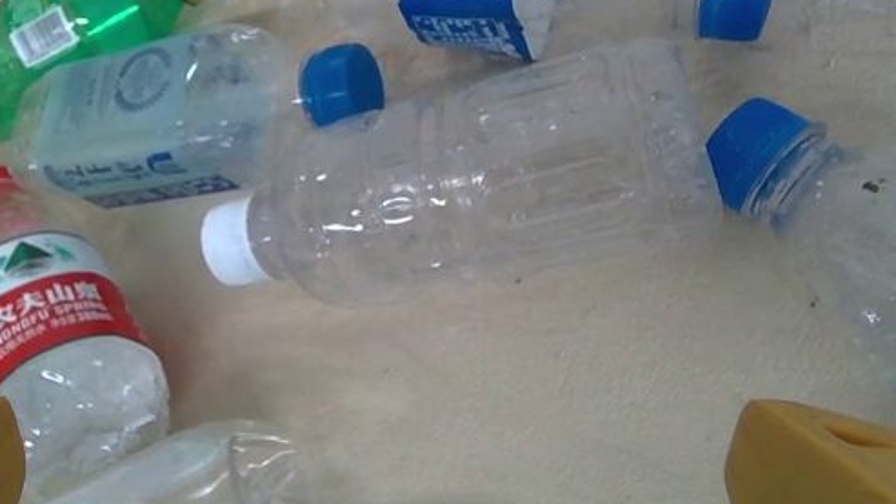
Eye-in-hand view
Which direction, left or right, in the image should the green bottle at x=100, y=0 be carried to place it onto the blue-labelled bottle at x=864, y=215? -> right
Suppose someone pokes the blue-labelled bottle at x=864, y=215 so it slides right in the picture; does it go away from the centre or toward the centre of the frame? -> away from the centre
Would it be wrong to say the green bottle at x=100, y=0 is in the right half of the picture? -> yes
